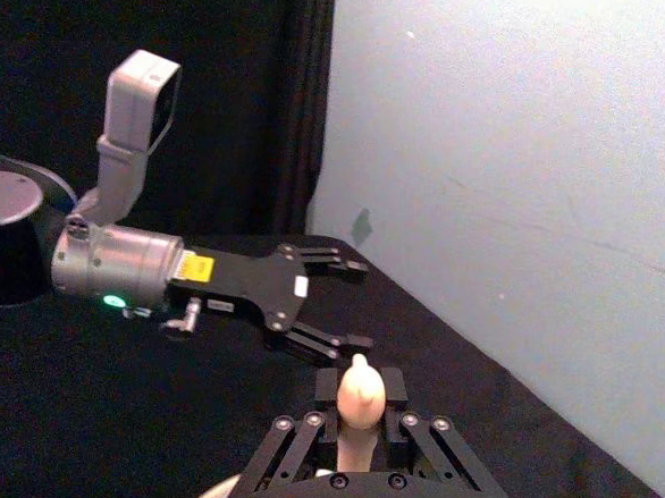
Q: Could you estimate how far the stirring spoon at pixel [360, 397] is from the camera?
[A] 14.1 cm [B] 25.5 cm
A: [A] 14.1 cm
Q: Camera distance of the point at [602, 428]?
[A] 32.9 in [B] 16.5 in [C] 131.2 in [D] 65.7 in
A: [B] 16.5 in
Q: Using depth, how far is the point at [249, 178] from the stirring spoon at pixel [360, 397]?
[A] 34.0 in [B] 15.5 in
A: [A] 34.0 in
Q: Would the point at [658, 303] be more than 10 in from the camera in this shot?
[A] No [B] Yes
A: [B] Yes
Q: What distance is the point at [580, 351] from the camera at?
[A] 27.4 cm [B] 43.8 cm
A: [B] 43.8 cm
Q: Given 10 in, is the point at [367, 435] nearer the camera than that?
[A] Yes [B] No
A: [A] Yes
